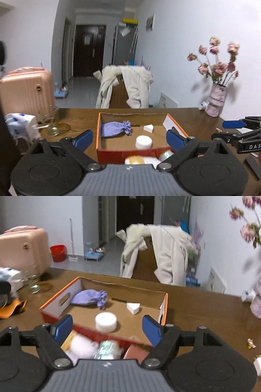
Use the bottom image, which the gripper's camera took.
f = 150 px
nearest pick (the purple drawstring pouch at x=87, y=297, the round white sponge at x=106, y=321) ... round white sponge
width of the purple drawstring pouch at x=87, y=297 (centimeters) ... 5.8
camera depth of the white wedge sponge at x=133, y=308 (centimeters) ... 48.5
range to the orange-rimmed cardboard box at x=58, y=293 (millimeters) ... 470
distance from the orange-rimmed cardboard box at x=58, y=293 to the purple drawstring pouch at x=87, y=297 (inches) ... 3.8
